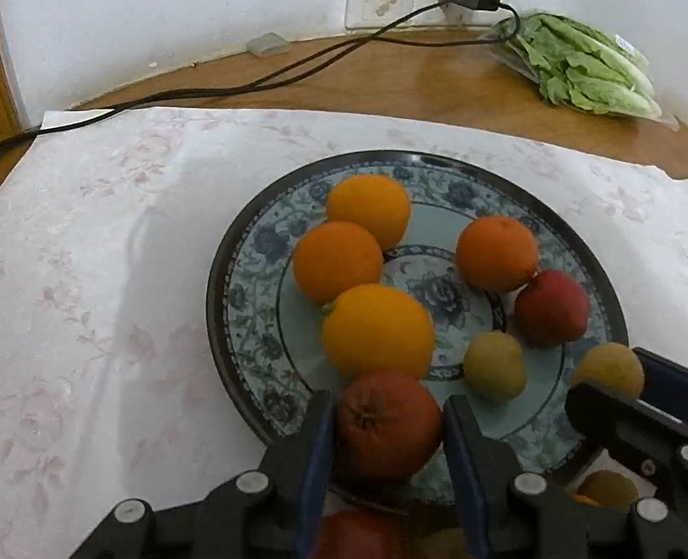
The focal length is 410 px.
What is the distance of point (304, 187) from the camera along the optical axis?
0.626 feet

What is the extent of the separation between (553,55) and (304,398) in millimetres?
412

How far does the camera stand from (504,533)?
0.207ft

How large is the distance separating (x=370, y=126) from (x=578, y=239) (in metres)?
0.15

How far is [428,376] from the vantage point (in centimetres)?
14.7

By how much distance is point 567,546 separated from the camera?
0.05 metres

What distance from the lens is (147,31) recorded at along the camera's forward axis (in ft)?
0.91

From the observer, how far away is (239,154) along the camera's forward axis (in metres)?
0.23

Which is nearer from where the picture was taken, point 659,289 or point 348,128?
point 659,289

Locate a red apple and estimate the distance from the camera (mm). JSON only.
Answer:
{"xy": [551, 307], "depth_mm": 142}

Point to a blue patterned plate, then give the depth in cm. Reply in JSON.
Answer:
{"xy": [247, 311], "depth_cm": 15.1}

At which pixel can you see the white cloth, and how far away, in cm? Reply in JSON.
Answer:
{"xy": [32, 344], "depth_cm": 14.2}

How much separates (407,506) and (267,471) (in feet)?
0.16

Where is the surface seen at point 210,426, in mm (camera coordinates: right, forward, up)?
(-47, 132, -50)

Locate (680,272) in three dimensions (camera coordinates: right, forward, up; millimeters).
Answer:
(217, 204, 8)

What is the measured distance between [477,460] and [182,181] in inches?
7.93

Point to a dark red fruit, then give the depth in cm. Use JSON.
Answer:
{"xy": [387, 423], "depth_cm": 10.3}

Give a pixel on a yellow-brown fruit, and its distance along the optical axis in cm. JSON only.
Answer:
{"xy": [608, 371], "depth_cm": 11.2}

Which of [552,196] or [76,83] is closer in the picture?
[552,196]

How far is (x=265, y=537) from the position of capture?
6.7cm

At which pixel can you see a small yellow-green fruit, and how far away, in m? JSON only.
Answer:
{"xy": [493, 366], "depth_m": 0.132}

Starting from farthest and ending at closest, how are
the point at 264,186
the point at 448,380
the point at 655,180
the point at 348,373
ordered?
the point at 655,180 → the point at 264,186 → the point at 448,380 → the point at 348,373

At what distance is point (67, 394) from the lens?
0.13 m
